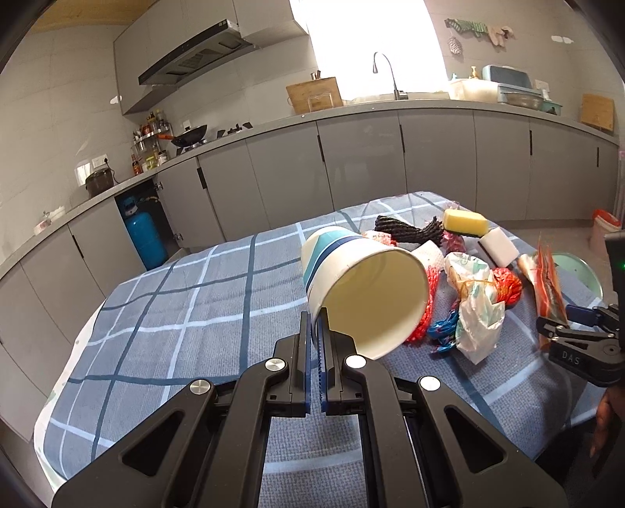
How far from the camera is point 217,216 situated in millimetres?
1582

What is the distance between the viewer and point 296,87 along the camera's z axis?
4.468 ft

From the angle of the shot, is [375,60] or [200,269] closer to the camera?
[200,269]

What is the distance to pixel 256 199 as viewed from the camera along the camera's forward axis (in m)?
1.45

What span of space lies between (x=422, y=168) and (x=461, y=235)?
97.9 cm

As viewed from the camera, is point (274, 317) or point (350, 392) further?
point (274, 317)

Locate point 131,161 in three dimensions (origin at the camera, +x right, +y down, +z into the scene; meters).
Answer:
(-1.679, -0.892, 1.673)

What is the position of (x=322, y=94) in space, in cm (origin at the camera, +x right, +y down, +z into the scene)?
(8.5, -109.5, 137.3)

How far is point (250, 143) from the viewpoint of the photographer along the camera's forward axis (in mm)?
1258

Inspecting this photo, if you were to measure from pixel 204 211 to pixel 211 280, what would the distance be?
132.9 centimetres

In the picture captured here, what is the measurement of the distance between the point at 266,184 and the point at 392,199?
97.3 cm

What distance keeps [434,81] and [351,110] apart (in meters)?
0.88

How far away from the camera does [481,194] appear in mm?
1087

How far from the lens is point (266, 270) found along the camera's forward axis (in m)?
0.41

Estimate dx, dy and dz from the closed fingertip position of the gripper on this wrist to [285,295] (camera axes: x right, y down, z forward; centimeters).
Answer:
(-3.4, 2.1, 21.1)

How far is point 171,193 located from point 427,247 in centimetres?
178.1

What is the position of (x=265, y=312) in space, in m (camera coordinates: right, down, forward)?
(-0.061, 0.077, 0.319)

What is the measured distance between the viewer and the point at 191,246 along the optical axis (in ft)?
5.85

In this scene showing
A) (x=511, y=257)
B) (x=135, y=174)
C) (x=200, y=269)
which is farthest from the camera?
(x=135, y=174)

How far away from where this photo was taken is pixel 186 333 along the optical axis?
305 mm

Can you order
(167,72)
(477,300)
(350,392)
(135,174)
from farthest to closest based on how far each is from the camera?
(135,174) > (167,72) > (477,300) > (350,392)

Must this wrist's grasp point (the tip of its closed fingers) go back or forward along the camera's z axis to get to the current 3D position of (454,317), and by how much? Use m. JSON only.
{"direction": "forward", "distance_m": 0.072}

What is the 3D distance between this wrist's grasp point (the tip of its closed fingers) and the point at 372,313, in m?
0.04

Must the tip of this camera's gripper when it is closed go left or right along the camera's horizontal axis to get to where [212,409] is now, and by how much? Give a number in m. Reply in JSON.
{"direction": "left", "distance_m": 0.029}

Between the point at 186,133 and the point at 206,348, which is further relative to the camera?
the point at 186,133

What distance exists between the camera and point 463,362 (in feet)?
0.60

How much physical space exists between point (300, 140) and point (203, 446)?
1.33 metres
